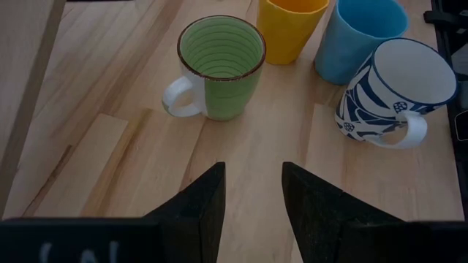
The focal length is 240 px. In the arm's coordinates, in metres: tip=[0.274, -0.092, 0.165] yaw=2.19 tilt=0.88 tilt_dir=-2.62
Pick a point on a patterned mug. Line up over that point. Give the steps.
Patterned mug: pixel (404, 82)
Going straight down, the gripper lands at: (227, 229)
Offset right in the image ≈ 0.188 m
Offset up in the image ≈ 0.141 m
Image right, in the arm's axes = (cos(yaw), sin(yaw)) = (cos(2.19), sin(2.19)) = (-0.580, 0.814)
Image up, in the arm's axes = (-sin(yaw), cos(yaw)) = (-0.814, -0.580)
Move = offset right × image right + offset up × image up = 0.188 × (-0.580, 0.814) + 0.141 × (-0.814, -0.580) = (-0.224, 0.071) m
Goal = tip + move = (0.274, -0.092) + (-0.224, 0.071) = (0.050, -0.021) m
Length of the move = √((-0.224)² + 0.071²) = 0.235 m
Lined up already (within 0.02 m)? 0.235 ≥ 0.02, so no
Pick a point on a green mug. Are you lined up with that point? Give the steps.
Green mug: pixel (221, 48)
Going straight down, the gripper lands at: (227, 229)
Offset right in the image ≈ -0.016 m
Offset up in the image ≈ 0.181 m
Image right, in the arm's axes = (cos(yaw), sin(yaw)) = (cos(2.19), sin(2.19)) = (-0.580, 0.814)
Image up, in the arm's axes = (-sin(yaw), cos(yaw)) = (-0.814, -0.580)
Move = offset right × image right + offset up × image up = -0.016 × (-0.580, 0.814) + 0.181 × (-0.814, -0.580) = (-0.138, -0.118) m
Goal = tip + move = (0.274, -0.092) + (-0.138, -0.118) = (0.136, -0.210) m
Length of the move = √((-0.138)² + (-0.118)²) = 0.182 m
Lined up (within 0.02 m)? 0.182 ≥ 0.02, so no
